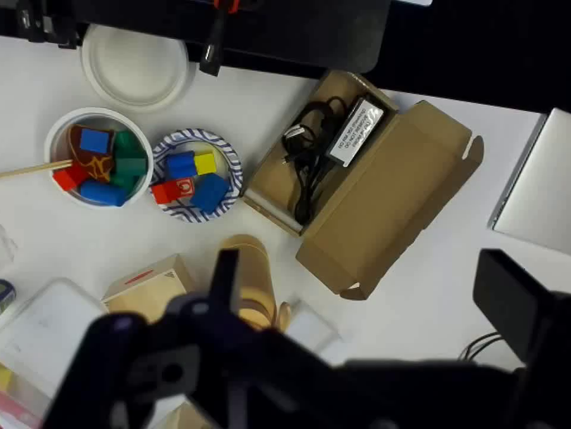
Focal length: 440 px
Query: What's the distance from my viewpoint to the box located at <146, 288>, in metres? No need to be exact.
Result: 0.77m, roughly.
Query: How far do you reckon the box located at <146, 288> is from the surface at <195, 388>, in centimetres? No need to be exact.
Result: approx 69cm
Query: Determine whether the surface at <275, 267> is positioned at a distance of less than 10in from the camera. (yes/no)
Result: No.
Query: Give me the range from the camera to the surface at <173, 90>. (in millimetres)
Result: Roughly 635mm from the viewpoint.
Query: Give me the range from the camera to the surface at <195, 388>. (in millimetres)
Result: Estimated at 114mm.
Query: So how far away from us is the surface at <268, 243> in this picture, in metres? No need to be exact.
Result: I'd estimate 0.77m.
